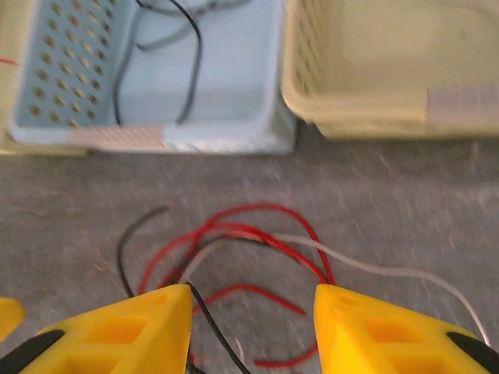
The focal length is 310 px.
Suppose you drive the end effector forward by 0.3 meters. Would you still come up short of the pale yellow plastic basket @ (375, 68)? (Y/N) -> N
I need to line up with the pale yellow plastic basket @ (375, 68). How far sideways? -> 0.087 meters right
